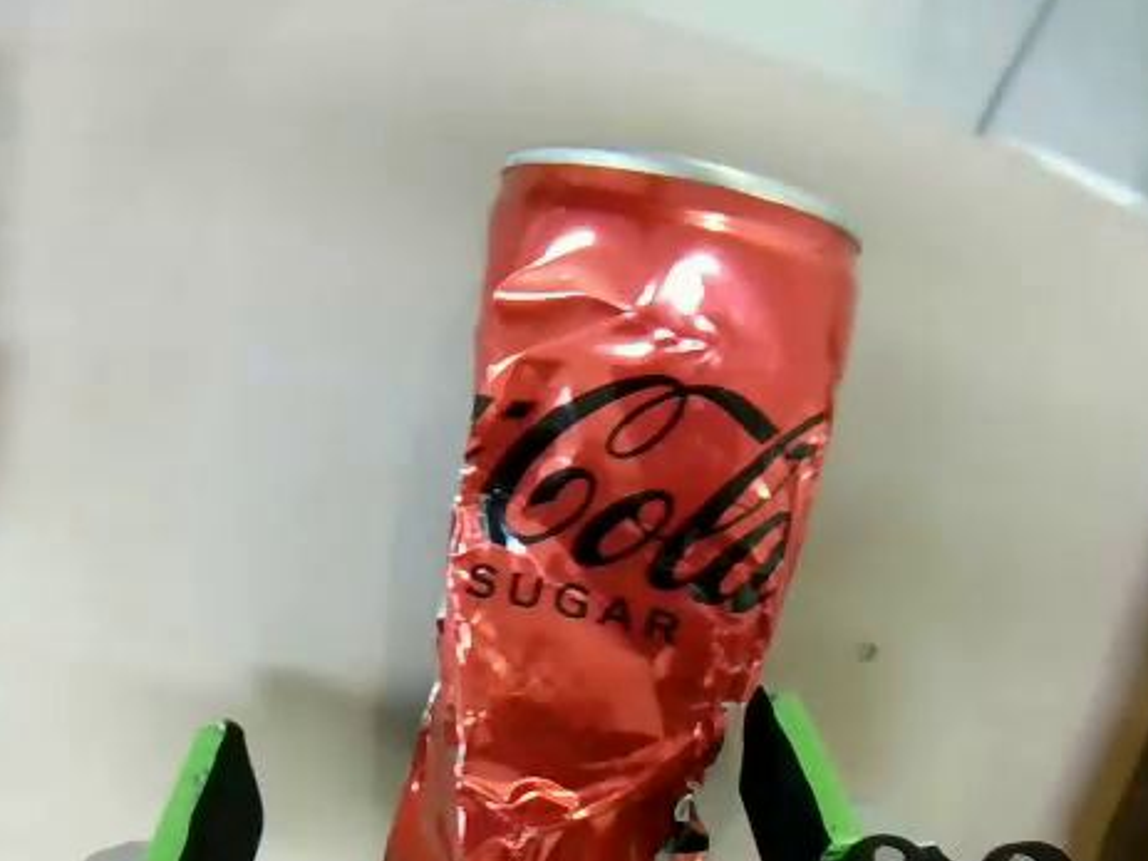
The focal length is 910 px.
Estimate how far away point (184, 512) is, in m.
0.155
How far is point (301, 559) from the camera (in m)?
0.155
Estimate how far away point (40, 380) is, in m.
0.153
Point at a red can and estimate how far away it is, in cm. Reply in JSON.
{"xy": [668, 298], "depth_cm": 9.9}
